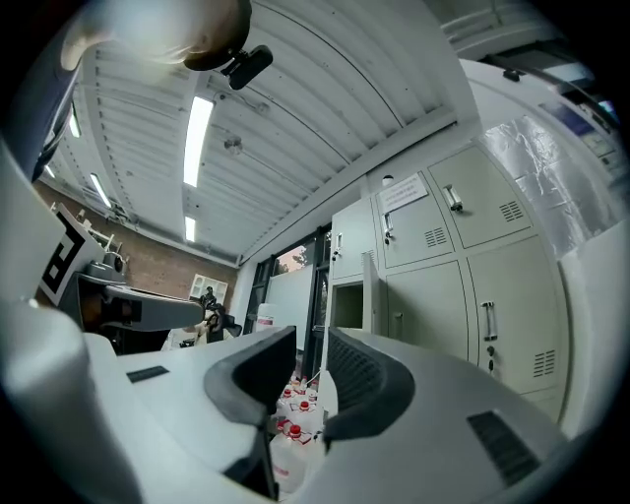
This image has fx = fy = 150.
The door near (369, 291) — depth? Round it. ~0.3 metres
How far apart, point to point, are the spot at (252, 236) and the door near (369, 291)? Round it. ~3.5 metres
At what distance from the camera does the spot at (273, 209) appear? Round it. ~2.5 metres
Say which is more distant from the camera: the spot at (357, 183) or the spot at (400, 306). the spot at (357, 183)
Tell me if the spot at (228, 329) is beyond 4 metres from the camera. no
